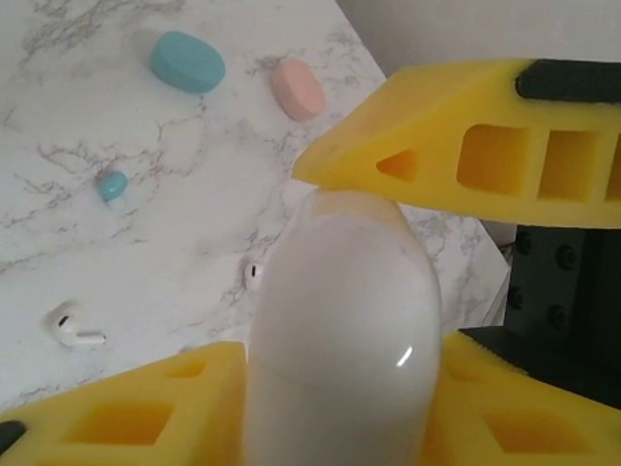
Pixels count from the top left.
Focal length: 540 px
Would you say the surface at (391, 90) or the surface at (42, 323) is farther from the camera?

surface at (42, 323)

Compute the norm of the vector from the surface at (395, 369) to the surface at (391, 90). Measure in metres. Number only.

0.055

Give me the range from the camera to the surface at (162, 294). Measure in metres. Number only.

0.380

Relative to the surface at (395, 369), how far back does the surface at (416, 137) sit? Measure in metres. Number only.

0.021

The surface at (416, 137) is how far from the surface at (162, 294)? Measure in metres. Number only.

0.326

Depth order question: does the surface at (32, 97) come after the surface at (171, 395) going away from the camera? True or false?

true

